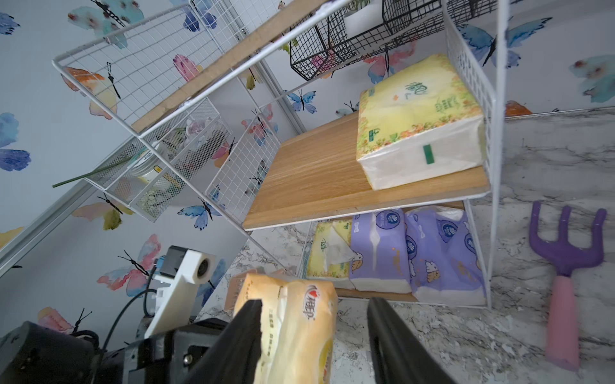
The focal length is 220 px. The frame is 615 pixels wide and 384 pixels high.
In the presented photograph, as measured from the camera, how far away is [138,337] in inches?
22.18

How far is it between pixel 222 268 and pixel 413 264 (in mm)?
619

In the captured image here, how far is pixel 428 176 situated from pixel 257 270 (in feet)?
1.72

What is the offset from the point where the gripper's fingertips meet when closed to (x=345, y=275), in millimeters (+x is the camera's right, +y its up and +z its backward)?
(66, -93, -294)

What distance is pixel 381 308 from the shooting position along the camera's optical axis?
3.31 inches

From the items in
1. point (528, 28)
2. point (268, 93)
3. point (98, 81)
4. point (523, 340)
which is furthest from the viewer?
point (268, 93)

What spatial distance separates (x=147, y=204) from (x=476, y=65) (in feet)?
1.74

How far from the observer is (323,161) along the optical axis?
1.016 feet

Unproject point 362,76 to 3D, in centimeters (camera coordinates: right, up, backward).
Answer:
(15.6, 31.4, -63.3)

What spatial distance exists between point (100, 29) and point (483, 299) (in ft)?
2.89

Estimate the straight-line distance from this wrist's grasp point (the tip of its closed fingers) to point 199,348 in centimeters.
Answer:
15.6

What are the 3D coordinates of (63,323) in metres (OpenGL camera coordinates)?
(-0.532, -0.266, -0.464)

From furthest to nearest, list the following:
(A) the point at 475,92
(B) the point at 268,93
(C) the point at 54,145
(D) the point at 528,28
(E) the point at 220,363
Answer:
1. (B) the point at 268,93
2. (C) the point at 54,145
3. (D) the point at 528,28
4. (A) the point at 475,92
5. (E) the point at 220,363

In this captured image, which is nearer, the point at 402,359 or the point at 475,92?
the point at 402,359

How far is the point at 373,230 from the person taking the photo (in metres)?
0.40

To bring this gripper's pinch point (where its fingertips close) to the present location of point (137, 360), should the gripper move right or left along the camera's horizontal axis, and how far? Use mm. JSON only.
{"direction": "left", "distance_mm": 143}

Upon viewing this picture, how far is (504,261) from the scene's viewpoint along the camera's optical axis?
1.117 ft

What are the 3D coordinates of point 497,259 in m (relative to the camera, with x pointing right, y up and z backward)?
(0.305, -0.103, -0.348)

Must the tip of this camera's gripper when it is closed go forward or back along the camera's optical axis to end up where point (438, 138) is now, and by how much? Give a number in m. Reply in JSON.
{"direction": "forward", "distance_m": 0.071}

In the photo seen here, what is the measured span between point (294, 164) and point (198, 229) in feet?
1.58

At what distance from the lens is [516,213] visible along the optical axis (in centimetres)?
37.3

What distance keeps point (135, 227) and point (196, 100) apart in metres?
0.54

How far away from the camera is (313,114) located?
83.0 centimetres

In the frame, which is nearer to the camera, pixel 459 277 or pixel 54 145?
pixel 459 277

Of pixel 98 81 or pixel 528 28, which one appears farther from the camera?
pixel 98 81

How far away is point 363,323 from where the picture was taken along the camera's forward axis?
0.39 m

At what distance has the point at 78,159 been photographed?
1.560 ft
